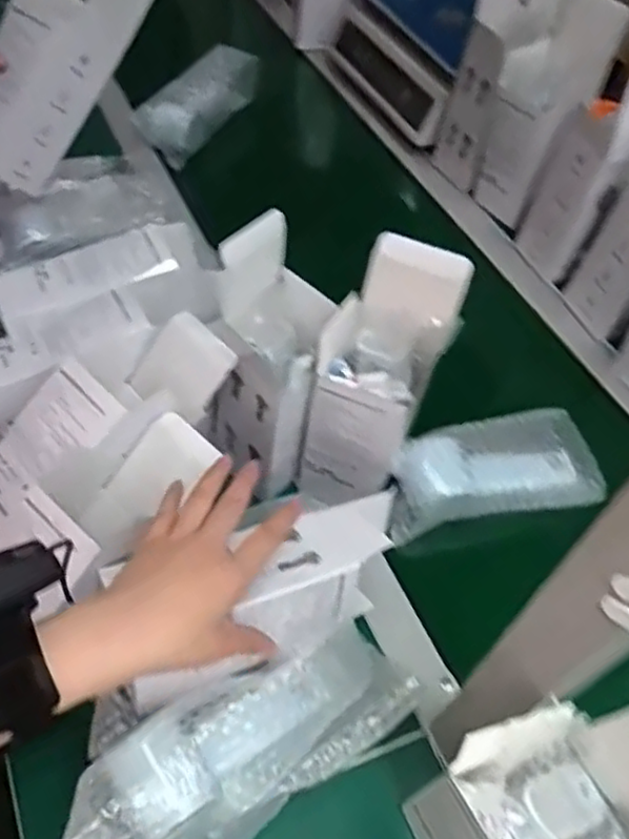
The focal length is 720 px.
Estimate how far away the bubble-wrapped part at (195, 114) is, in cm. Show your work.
Endpoints: (151, 146), (248, 53)
True size ≈ 18.9 cm
Size in the image = sqrt((248 - 151)^2 + (146 - 53)^2) = 134 px
Depth = focal length * true size / size in the image = 720 * 18.9 / 134 = 101.6 cm
